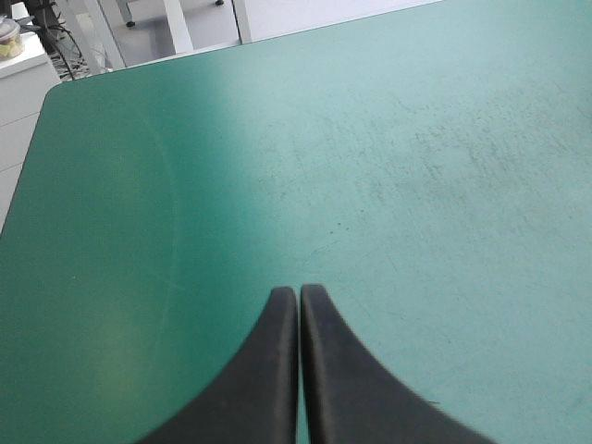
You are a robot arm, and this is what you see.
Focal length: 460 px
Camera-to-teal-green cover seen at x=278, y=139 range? 570 mm.
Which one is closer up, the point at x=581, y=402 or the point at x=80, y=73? The point at x=581, y=402.
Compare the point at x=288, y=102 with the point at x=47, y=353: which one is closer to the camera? The point at x=47, y=353.
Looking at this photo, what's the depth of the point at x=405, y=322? 382 mm.
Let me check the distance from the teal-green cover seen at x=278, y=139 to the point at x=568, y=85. 362 mm.
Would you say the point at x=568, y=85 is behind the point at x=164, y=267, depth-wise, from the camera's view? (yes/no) Yes.
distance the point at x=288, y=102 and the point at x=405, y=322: 350 mm.
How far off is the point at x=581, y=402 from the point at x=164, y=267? 363 mm.
